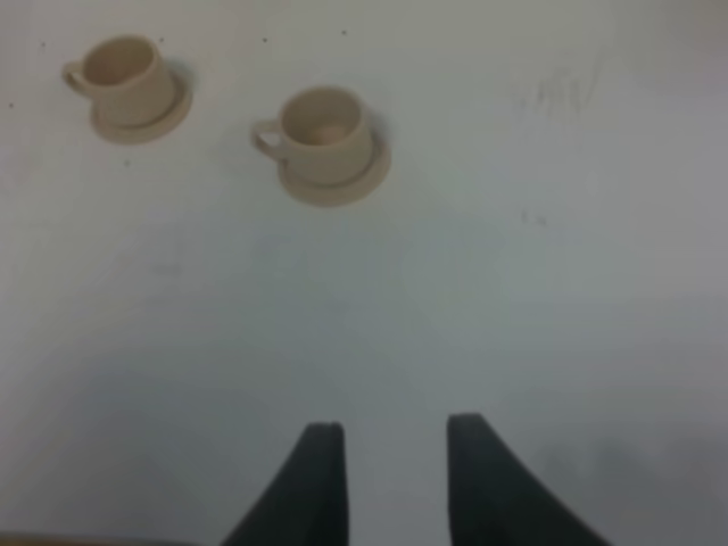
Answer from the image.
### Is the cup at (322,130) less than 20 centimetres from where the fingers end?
no

